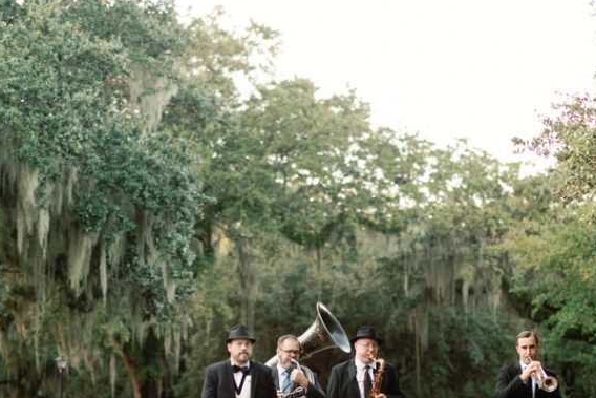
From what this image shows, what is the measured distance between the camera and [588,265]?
1138 inches

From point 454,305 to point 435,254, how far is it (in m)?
3.30

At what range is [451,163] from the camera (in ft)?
122

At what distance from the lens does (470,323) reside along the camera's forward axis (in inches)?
1673

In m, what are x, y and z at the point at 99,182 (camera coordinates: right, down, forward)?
(-3.74, -0.31, 23.50)

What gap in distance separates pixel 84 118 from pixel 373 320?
795 inches

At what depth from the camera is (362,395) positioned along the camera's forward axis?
1101 centimetres

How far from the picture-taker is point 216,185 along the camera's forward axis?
32.8 metres

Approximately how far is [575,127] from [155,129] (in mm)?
14110

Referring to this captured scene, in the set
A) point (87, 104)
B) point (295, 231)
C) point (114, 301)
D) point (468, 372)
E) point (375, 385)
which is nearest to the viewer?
point (375, 385)

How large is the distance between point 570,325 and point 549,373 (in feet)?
71.5

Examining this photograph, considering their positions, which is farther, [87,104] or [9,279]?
[9,279]

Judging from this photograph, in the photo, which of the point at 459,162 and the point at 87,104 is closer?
the point at 87,104

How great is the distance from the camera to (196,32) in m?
35.5

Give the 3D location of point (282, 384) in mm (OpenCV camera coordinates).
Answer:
(-148, 1808, 12105)

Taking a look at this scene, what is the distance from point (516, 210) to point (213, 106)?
11.7 m

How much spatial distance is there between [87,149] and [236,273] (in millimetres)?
17123

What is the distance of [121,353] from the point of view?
136 feet

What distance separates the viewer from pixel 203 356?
1718 inches

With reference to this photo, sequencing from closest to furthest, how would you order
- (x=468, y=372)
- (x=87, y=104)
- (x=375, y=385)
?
(x=375, y=385) < (x=87, y=104) < (x=468, y=372)

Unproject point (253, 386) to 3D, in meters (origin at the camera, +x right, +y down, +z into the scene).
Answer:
(-0.38, 1.61, 10.66)

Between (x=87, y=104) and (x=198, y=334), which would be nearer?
(x=87, y=104)

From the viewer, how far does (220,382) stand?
10652 millimetres
